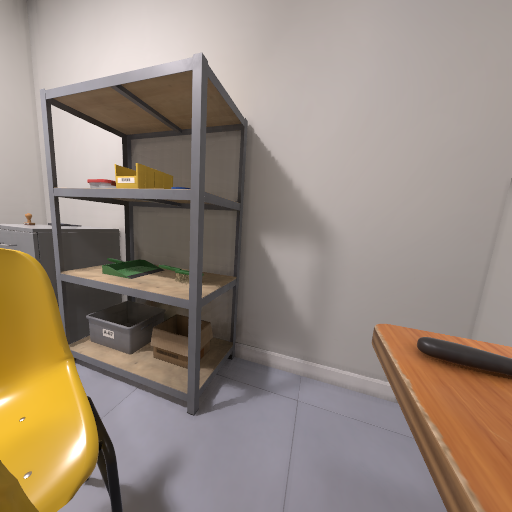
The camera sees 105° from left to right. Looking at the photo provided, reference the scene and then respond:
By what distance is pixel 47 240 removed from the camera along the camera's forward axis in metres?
1.11

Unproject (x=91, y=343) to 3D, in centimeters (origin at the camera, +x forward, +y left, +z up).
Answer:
(119.4, 100.3, -53.3)

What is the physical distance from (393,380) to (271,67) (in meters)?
1.40

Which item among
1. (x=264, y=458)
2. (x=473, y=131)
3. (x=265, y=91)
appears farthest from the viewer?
(x=265, y=91)

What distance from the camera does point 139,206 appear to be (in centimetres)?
140.5

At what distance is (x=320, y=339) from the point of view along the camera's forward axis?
113.3cm

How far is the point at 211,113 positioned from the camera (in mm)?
1023

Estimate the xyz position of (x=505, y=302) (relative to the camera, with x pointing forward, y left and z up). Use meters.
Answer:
(0.771, -0.982, -0.183)

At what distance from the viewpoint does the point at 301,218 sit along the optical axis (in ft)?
3.55

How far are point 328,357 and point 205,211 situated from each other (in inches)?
45.42

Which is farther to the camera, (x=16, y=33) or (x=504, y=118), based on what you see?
(x=16, y=33)

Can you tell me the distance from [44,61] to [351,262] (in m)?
2.71

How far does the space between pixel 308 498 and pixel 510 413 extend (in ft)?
2.78

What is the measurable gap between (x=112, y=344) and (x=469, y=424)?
1.48m

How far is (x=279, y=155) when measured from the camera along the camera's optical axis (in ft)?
3.53

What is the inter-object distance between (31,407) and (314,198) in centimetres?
121.0

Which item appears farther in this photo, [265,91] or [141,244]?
[141,244]

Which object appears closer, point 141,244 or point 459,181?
point 459,181

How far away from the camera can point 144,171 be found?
936 mm

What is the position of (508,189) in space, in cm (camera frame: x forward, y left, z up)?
(81.3, -104.7, 27.6)

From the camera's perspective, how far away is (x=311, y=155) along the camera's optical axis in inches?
40.46

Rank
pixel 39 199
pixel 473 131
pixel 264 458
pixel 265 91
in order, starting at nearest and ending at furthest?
pixel 264 458, pixel 473 131, pixel 265 91, pixel 39 199

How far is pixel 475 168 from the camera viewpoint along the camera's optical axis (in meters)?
0.84
